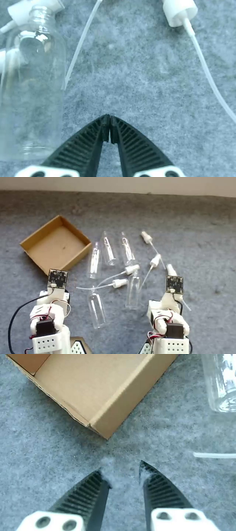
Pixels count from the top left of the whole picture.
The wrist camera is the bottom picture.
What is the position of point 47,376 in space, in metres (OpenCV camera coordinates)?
(-0.089, -0.081, 0.210)

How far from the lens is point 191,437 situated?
0.15 m

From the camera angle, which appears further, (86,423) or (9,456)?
(9,456)

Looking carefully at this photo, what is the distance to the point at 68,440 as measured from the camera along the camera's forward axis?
0.583ft

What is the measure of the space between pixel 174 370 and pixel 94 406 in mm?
89

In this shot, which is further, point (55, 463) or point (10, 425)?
point (10, 425)

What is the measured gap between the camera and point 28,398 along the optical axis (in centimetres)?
20.8

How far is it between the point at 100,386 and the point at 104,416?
2.56 inches

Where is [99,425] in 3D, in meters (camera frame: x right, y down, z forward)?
(-0.014, -0.013, 0.137)

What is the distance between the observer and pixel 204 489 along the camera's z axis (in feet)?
0.45

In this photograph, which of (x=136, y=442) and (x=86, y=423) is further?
(x=136, y=442)

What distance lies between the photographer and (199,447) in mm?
145

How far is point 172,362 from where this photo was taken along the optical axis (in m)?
0.17

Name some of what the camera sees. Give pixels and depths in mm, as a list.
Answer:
- cardboard box [121,402]: 143 mm

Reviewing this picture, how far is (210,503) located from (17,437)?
207 millimetres

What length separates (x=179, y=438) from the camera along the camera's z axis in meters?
0.15

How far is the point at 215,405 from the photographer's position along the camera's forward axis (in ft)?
0.50

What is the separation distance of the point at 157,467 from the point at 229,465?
5.7 cm
